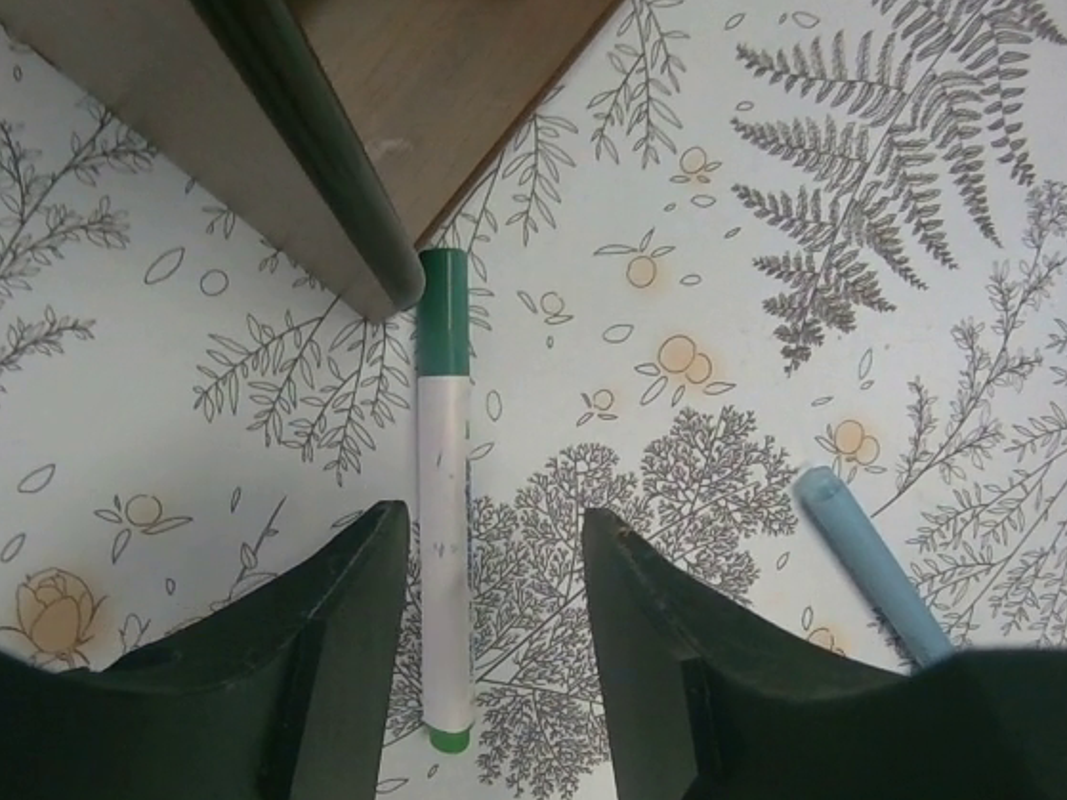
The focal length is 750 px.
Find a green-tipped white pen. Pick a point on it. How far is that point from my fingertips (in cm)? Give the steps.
Where the fingertips would meet: at (493, 521), depth ≈ 14.9 cm
Green-tipped white pen: at (445, 298), depth ≈ 18.1 cm
Forward = object depth − fingertip depth = 18.1 − 14.9 = 3.2 cm
Right of the fingertips ≈ -1.2 cm
Down from the fingertips ≈ -5.0 cm
Straight-line distance = √(forward² + right² + down²) = √(3.2² + (-1.2)² + (-5.0)²) = 6.1 cm
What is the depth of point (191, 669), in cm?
6.8
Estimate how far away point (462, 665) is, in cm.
19.1
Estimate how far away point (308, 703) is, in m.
0.073
